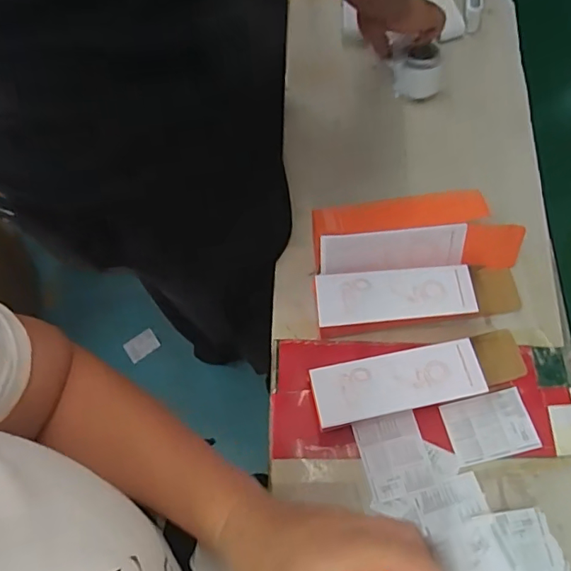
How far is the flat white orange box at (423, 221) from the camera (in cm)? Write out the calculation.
Edge pixels: (313, 235), (525, 229)
Real size: about 25.6 cm
Apparent size = sqrt((525 - 313)^2 + (235 - 229)^2) = 212 px
Focal length: about 500 px
Distance = focal length * real size / apparent size = 500 * 25.6 / 212 = 60.4 cm
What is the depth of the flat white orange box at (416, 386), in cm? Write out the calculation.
Edge pixels: (313, 400), (519, 354)
Real size: about 22.7 cm
Apparent size = sqrt((519 - 313)^2 + (400 - 354)^2) = 211 px
Distance = focal length * real size / apparent size = 500 * 22.7 / 211 = 53.8 cm
